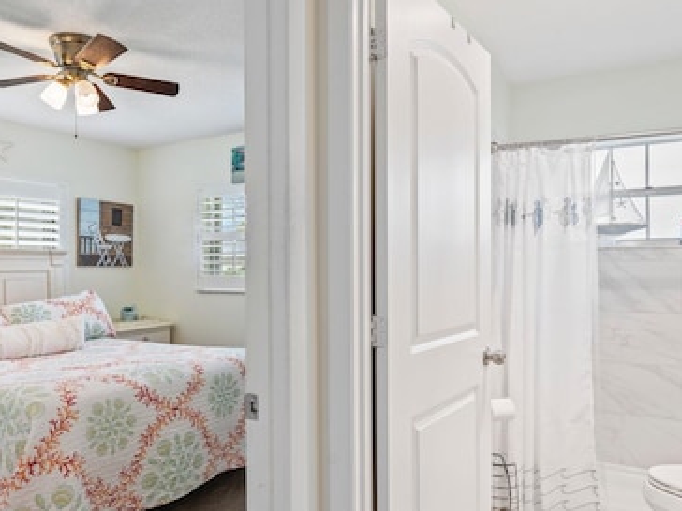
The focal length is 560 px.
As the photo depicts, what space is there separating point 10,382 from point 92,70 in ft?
4.98

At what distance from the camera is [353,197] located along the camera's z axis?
133 cm

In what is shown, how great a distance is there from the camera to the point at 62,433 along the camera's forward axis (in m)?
2.09

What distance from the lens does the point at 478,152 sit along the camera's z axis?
2.01m

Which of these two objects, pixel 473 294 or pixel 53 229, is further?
pixel 53 229

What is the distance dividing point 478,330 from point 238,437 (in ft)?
5.45

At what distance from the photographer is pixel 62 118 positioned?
4033mm

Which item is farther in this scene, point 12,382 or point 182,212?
point 182,212

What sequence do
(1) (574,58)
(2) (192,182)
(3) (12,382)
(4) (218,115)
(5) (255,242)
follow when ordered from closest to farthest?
(5) (255,242) < (3) (12,382) < (1) (574,58) < (4) (218,115) < (2) (192,182)

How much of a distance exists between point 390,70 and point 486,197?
2.53 feet

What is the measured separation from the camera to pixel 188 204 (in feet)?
16.2

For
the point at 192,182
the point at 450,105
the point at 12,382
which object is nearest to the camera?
the point at 450,105

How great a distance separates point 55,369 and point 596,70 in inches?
125

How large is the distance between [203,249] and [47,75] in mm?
2376

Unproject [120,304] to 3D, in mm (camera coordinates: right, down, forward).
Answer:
(-2011, 444, 4961)

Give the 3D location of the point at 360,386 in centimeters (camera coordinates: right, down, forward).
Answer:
(4, 31, 134)

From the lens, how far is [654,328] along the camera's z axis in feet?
9.63

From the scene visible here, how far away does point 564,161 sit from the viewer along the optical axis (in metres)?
2.72

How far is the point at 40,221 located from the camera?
4.28 meters

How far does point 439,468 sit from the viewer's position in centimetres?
166

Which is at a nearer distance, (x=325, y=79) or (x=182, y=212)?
(x=325, y=79)

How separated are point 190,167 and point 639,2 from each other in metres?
3.62

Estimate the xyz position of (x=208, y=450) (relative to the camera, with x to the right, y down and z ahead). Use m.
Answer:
(-0.68, 0.99, 2.80)
